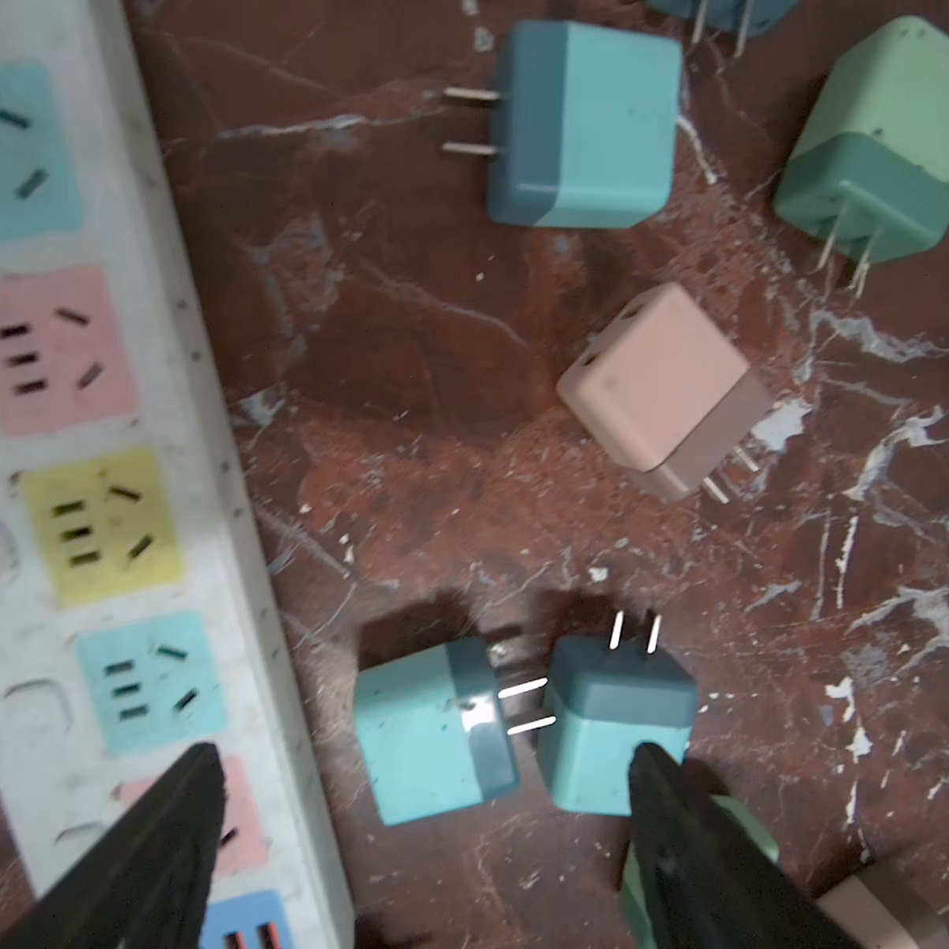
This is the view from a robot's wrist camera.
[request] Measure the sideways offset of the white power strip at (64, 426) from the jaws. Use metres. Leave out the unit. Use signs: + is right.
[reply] -0.090
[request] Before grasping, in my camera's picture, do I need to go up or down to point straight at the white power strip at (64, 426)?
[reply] up
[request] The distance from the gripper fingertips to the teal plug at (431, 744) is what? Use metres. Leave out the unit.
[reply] 0.067
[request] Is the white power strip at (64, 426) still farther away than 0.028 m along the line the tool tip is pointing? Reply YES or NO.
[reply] YES
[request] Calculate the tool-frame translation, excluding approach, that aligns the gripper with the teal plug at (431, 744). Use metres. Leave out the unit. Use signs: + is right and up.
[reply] 0.001, -0.051
